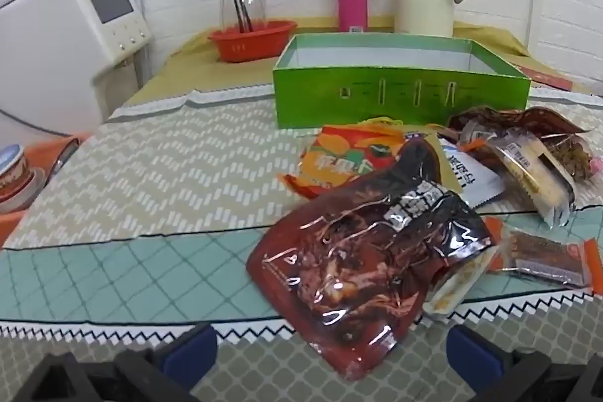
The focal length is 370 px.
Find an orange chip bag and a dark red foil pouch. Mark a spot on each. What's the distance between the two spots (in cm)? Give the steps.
Orange chip bag: pixel (351, 155), depth ≈ 27.2 cm
Dark red foil pouch: pixel (366, 266), depth ≈ 20.6 cm
Gap in the image plane ≈ 7.7 cm
Depth gap = 27.2 - 20.6 = 6.6 cm
Distance = sqrt(gap in the image plane^2 + depth gap^2) = sqrt(7.7^2 + 6.6^2) = 10.1 cm
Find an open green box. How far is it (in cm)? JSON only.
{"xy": [401, 98], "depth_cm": 36.2}
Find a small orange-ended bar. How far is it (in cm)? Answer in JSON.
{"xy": [549, 263], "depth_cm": 21.9}
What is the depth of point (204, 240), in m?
0.255
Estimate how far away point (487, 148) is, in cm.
27.4
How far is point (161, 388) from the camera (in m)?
0.069
